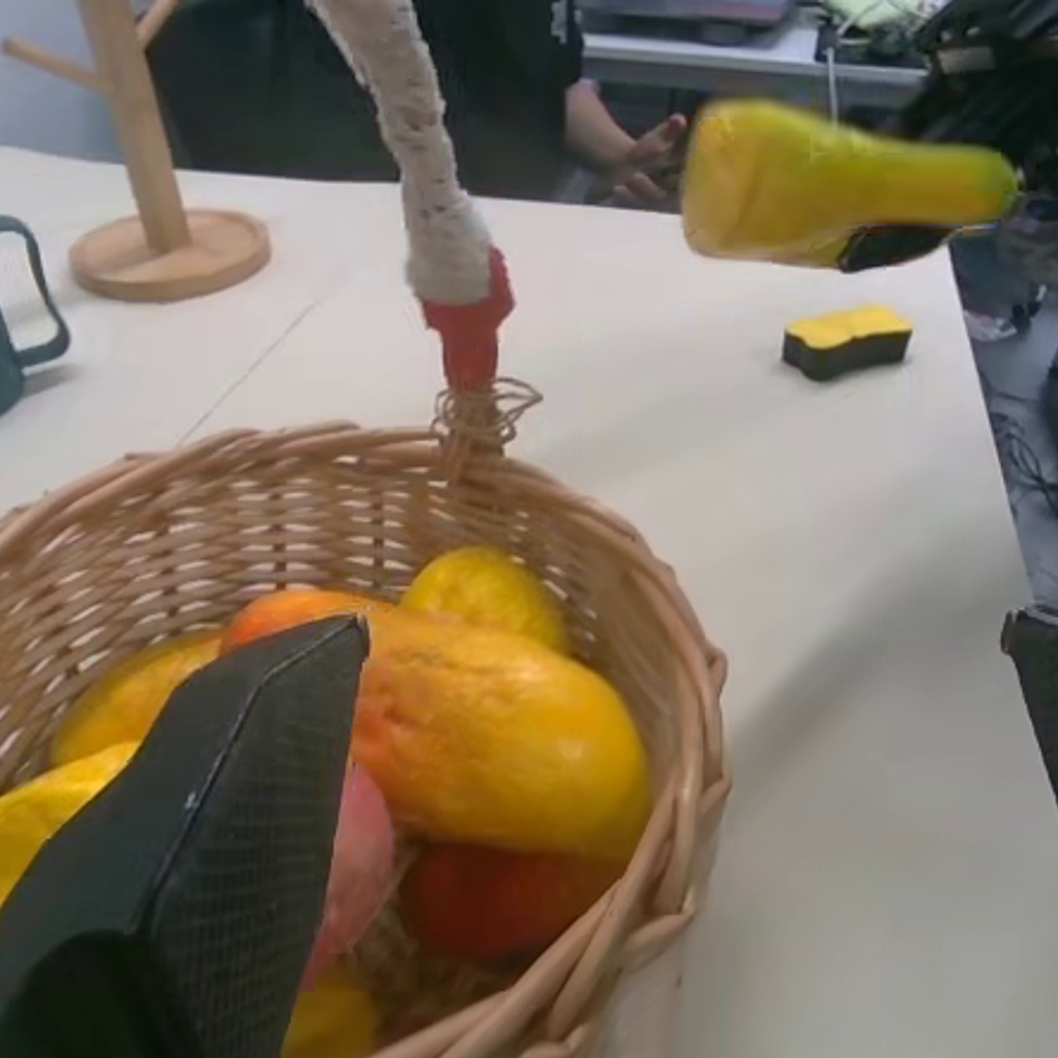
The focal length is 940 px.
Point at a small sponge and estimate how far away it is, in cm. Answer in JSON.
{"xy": [844, 341], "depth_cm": 52.7}
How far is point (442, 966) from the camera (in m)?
0.23
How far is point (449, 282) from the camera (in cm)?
22.7
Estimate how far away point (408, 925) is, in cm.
23.6
